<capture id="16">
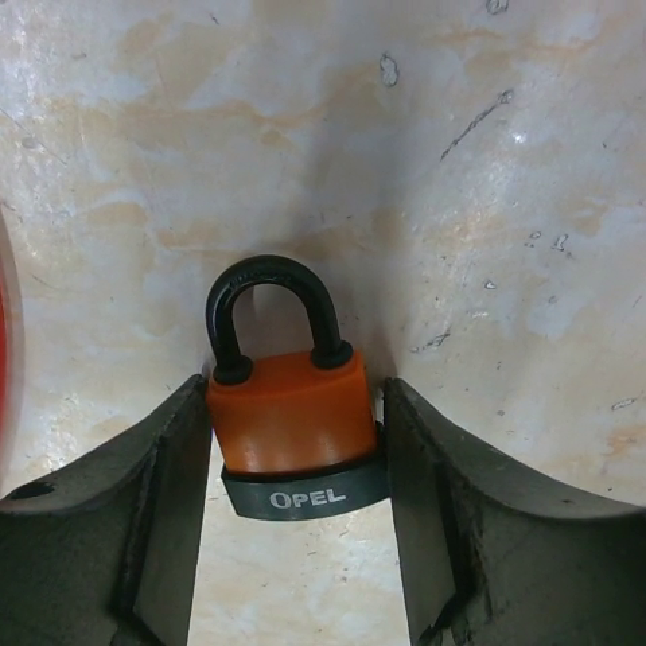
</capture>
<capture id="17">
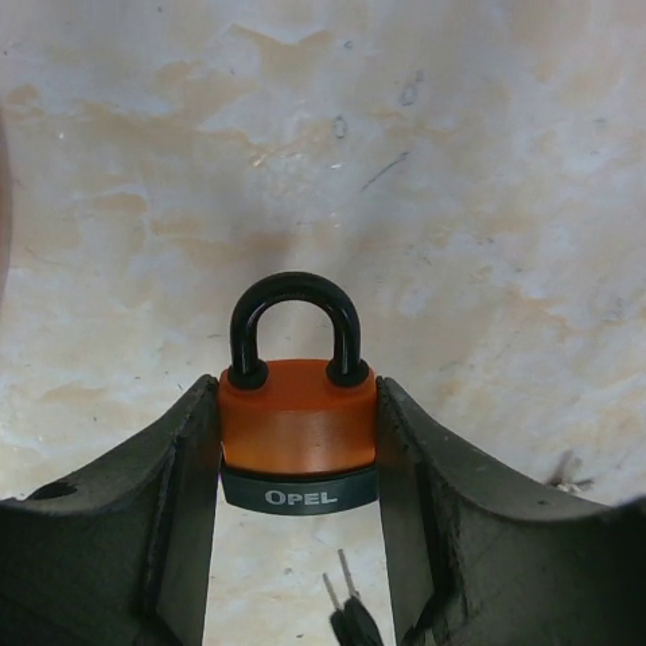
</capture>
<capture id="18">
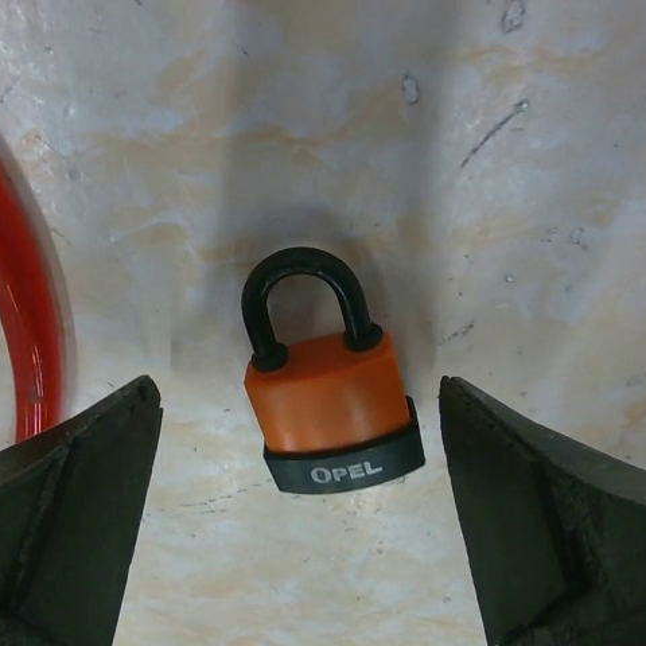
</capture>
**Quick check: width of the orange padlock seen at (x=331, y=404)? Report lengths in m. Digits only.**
0.041

